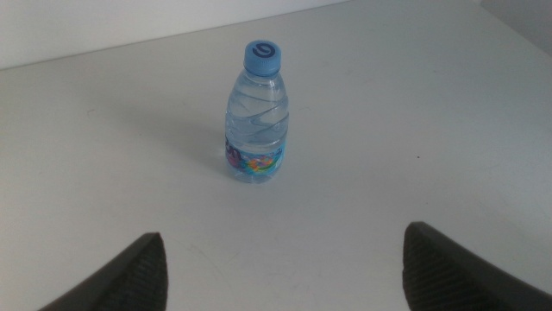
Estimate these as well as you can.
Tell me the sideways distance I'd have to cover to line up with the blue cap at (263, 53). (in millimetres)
left by 14 millimetres

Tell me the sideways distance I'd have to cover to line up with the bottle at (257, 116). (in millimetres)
left by 21 millimetres

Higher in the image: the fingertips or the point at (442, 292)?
the fingertips

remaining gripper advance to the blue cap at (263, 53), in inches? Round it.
approximately 9 inches

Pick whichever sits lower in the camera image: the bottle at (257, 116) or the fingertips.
the fingertips

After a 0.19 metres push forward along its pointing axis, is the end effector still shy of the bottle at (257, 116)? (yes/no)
yes

